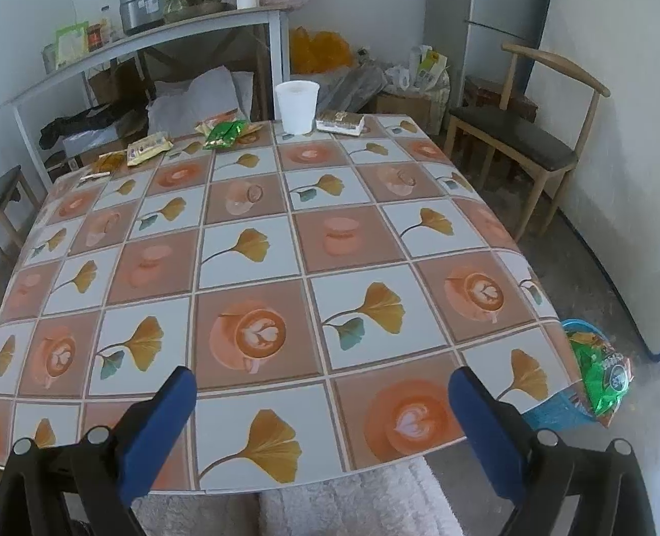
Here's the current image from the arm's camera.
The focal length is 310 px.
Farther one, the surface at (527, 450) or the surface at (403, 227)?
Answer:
surface at (403, 227)
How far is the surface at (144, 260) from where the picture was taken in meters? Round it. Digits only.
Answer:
0.28
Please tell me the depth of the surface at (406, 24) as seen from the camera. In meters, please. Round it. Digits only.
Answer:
1.61
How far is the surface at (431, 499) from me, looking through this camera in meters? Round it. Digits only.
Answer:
0.23
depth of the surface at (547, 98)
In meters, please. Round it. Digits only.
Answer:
1.19
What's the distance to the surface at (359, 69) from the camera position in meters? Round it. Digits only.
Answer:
1.33
